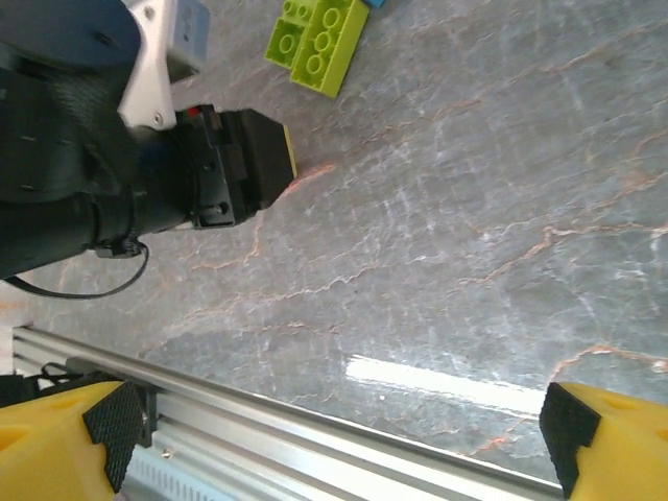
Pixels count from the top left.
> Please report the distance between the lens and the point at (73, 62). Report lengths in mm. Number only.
106
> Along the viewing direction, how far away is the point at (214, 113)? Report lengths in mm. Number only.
213
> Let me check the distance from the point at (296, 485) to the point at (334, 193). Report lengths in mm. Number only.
240
